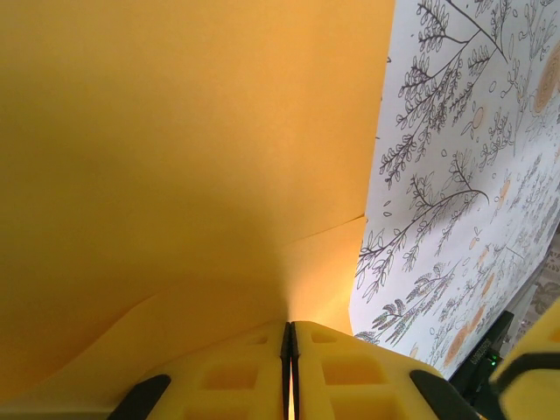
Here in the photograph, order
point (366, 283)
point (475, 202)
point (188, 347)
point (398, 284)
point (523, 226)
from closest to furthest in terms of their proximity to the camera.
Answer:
point (188, 347), point (366, 283), point (398, 284), point (475, 202), point (523, 226)

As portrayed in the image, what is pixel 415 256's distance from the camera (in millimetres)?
143

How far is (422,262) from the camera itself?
0.498 ft

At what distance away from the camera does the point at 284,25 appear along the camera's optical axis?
0.06 m

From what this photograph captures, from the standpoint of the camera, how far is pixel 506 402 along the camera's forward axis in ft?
0.28

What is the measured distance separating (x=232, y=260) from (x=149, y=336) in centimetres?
2.1

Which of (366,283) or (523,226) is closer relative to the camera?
(366,283)

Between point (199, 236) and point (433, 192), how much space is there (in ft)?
0.34

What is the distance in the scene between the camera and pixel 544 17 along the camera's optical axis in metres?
0.15

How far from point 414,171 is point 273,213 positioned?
6.3 cm

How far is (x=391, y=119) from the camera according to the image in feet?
0.31

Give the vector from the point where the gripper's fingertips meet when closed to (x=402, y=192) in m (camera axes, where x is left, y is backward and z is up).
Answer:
(-0.039, -0.021, 0.040)

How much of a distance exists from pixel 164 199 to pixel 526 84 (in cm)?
19.0

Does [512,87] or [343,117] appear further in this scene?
[512,87]

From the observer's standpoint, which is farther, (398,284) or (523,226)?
(523,226)

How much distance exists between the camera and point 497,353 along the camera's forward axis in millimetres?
351

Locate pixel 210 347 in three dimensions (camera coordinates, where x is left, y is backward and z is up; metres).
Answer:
(0.016, -0.074, -0.030)

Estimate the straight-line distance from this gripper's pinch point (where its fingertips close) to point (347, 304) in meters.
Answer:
0.03

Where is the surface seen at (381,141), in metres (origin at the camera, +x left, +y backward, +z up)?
(-0.028, -0.096, 0.019)

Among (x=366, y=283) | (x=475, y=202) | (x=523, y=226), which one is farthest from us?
(x=523, y=226)

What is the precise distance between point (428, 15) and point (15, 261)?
0.10 metres

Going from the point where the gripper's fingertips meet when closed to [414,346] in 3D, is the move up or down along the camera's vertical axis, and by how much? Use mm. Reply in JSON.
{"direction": "down", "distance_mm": 42}

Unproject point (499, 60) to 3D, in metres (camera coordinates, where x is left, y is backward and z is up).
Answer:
(-0.086, -0.134, 0.059)

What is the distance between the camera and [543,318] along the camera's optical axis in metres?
0.09

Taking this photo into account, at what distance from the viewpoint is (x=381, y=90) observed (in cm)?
8.7

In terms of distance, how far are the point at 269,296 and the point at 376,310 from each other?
6.7cm

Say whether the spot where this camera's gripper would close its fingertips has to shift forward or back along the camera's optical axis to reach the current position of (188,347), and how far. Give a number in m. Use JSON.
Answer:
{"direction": "back", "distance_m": 0.022}
